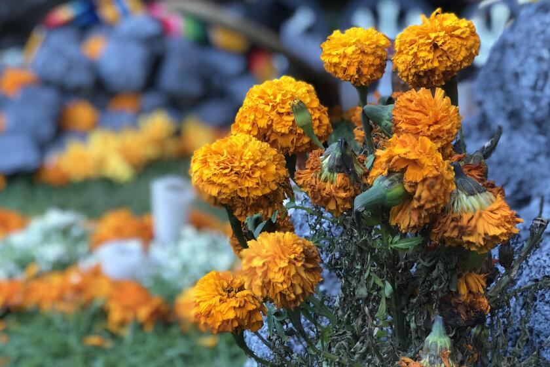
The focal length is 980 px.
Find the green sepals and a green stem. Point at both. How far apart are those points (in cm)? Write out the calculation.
Green sepals: pixel (304, 120), depth ≈ 76.6 cm
Green stem: pixel (365, 119), depth ≈ 78.3 cm
Offset in the image plane ≈ 4.9 cm
Depth offset = 78.3 - 76.6 = 1.7 cm
Total distance = √(offset in the image plane² + depth offset²) = √(4.9² + 1.7²) = 5.2 cm
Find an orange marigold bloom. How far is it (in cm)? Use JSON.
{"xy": [279, 115], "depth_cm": 78.2}
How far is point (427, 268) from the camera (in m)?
0.78
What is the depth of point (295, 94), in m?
0.79
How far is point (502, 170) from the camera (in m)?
1.12
